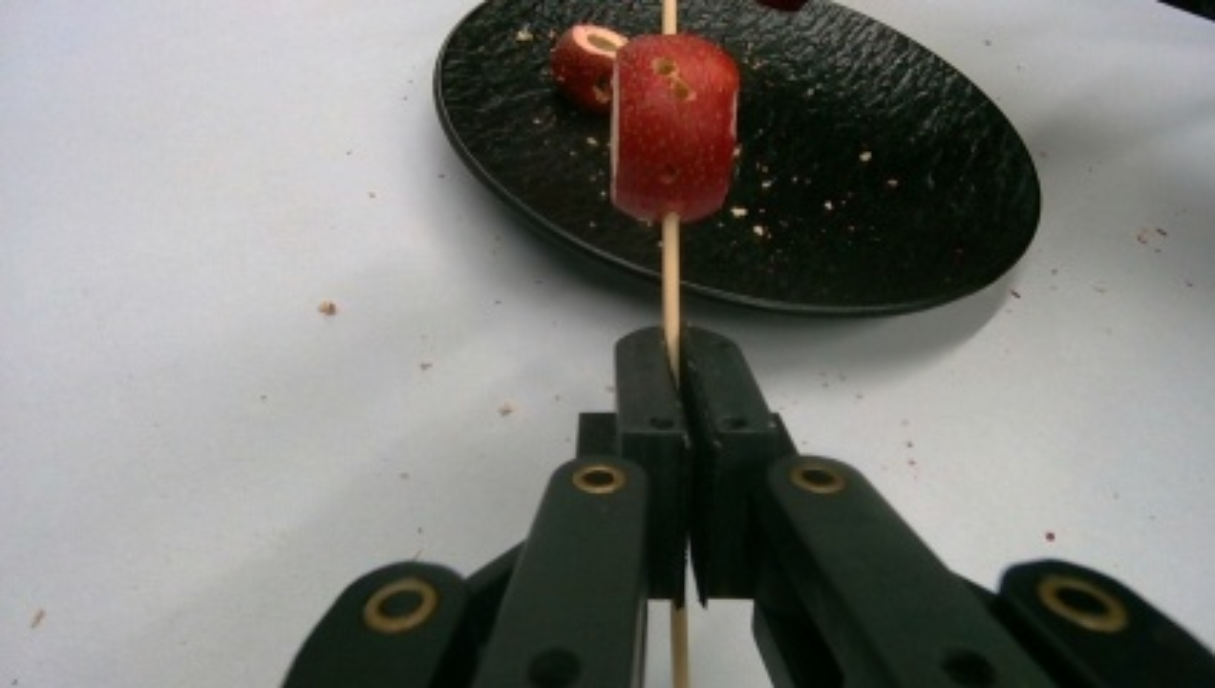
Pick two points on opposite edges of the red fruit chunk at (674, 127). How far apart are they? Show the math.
True span ≈ 1.7 cm
Opposite edges: (615, 126), (735, 130)
Apparent span = sqrt((735 - 615)^2 + (130 - 126)^2) = 120 px
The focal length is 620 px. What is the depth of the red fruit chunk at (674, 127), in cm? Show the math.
Distance from the camera = focal length * true span / apparent span = 620 * 1.7 / 120 = 8.8 cm
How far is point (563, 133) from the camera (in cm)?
20.8
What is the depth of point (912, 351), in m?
0.181
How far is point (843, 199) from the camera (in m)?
0.207
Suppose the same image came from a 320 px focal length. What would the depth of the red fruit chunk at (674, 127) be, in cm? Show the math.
Distance from the camera = focal length * true span / apparent span = 320 * 1.7 / 120 = 4.5 cm
